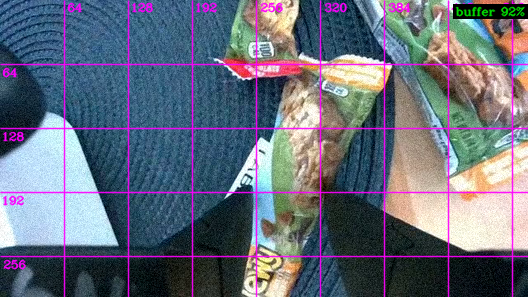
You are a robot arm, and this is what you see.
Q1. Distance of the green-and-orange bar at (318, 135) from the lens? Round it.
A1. around 0.11m

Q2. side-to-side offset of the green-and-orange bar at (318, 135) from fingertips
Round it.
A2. right by 0.01m

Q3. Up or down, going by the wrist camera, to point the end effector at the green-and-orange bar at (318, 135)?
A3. up

